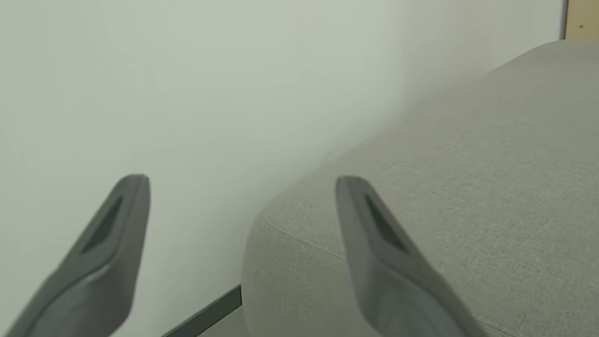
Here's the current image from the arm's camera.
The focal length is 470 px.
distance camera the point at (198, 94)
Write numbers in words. eighty centimetres
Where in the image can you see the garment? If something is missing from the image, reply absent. absent
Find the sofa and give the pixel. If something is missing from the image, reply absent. (551, 193)
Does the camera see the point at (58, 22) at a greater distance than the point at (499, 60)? no
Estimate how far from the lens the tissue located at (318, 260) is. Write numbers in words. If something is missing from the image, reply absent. absent
